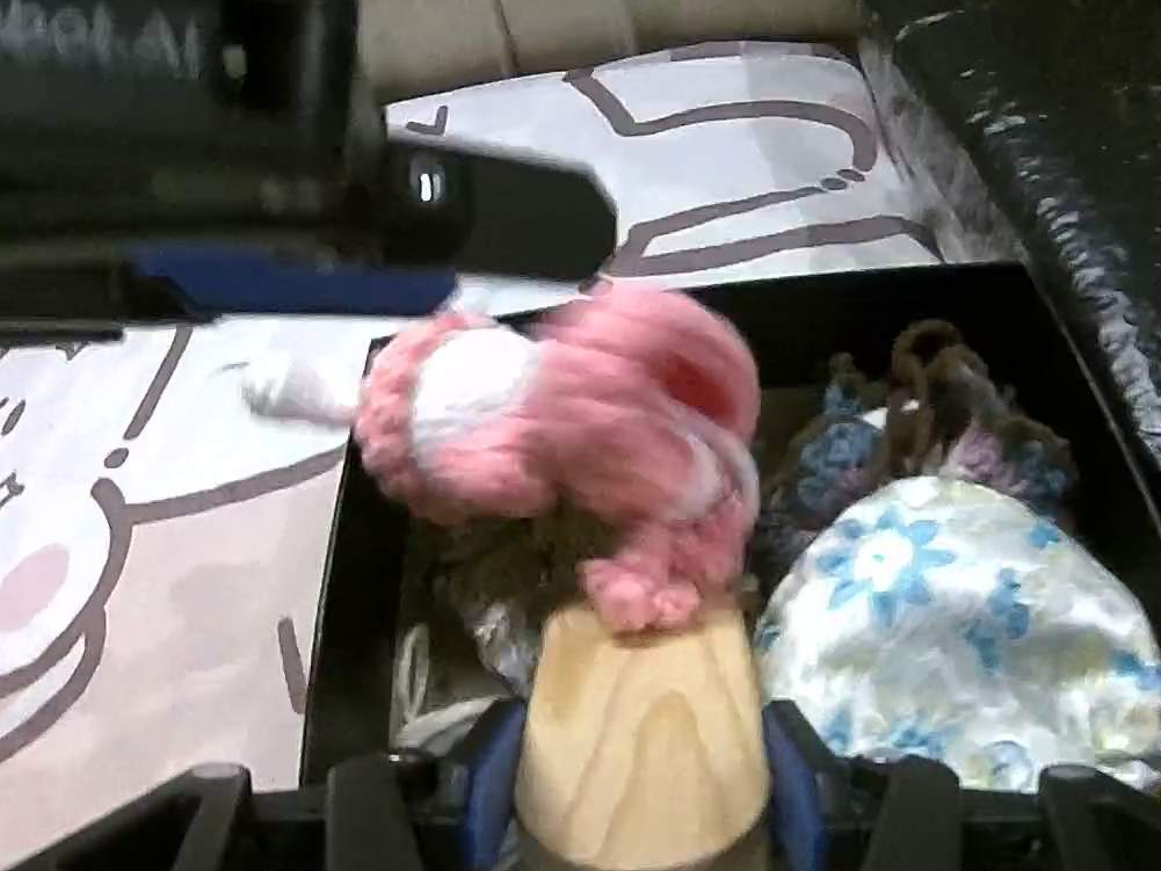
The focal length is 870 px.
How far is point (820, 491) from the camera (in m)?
0.21
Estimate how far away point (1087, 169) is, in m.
0.24
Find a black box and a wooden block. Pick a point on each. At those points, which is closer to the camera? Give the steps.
Black box: pixel (795, 320), depth ≈ 24.8 cm
Wooden block: pixel (640, 750), depth ≈ 12.3 cm
Compare the depths: 12.3 < 24.8
Closer: wooden block
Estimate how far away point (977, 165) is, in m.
0.26
